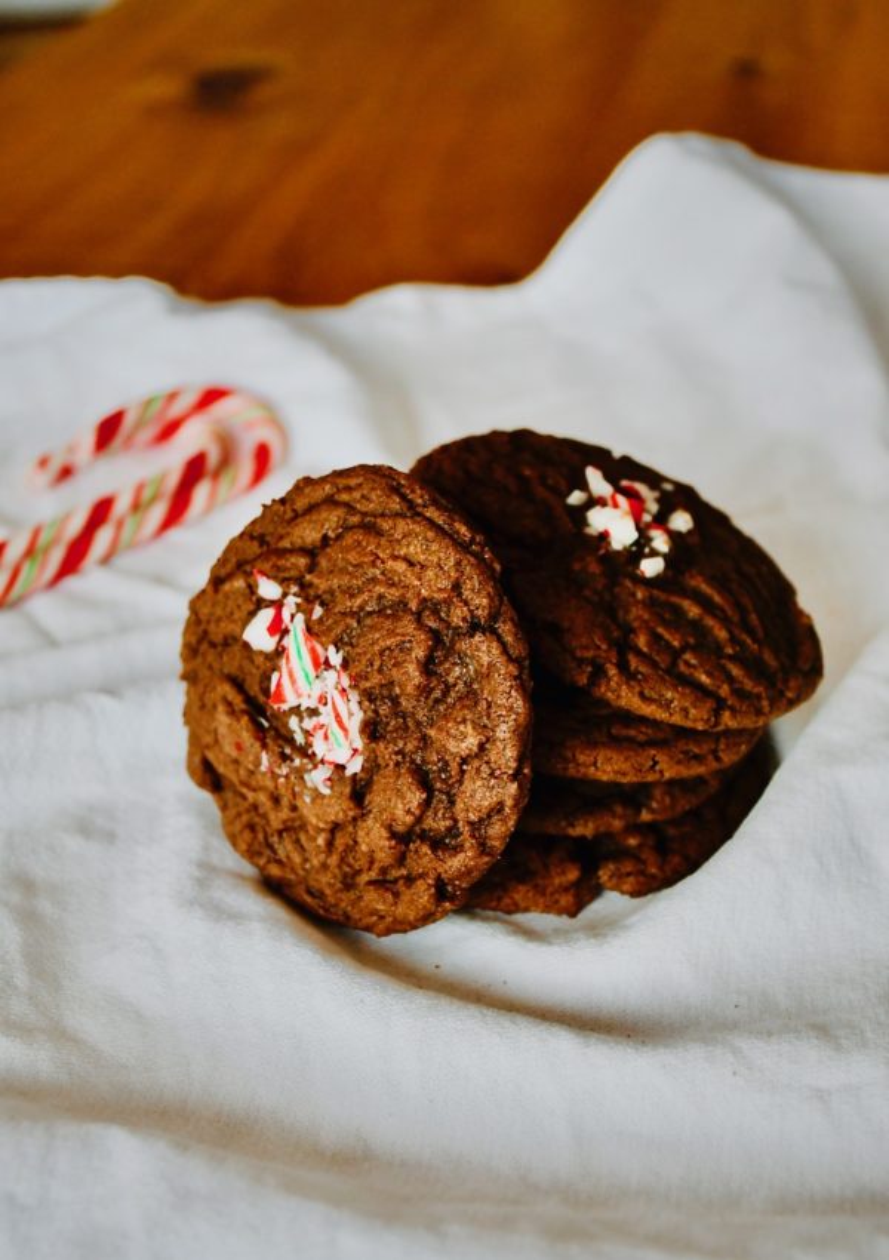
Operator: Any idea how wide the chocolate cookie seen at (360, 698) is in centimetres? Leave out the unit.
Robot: 7.3
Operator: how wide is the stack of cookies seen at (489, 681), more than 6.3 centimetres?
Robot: Yes.
